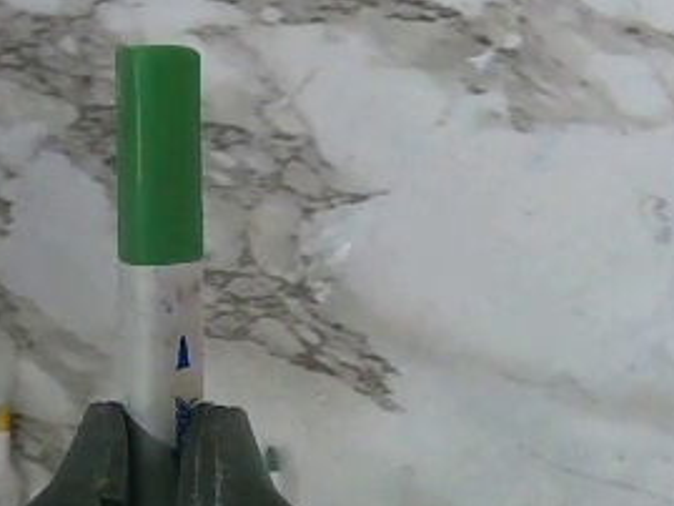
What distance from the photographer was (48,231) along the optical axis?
281 mm

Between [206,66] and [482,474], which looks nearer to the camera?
[482,474]

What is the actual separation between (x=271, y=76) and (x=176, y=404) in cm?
16.1

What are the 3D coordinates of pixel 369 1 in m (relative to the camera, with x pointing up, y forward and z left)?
(0.069, 0.280, -0.008)

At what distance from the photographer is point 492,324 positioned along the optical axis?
0.265 metres

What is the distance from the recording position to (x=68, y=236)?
0.919ft

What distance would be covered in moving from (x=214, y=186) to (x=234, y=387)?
0.056m

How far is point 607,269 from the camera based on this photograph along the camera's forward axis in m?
0.264

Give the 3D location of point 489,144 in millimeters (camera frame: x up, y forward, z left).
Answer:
(29, 272, -40)

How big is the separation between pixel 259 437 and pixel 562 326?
8.5 cm

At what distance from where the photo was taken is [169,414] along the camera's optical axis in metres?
0.135

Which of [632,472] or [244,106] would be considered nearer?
[632,472]

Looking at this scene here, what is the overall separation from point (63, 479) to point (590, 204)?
19.1cm

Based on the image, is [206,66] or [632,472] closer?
[632,472]

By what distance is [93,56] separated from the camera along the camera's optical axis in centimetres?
28.6

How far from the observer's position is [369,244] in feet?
0.890

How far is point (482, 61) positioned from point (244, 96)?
2.58 inches

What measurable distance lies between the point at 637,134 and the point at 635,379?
64mm

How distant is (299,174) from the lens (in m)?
0.276

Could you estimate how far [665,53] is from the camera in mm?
270

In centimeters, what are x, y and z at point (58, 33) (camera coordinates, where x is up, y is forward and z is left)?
(6.5, 28.8, 8.3)
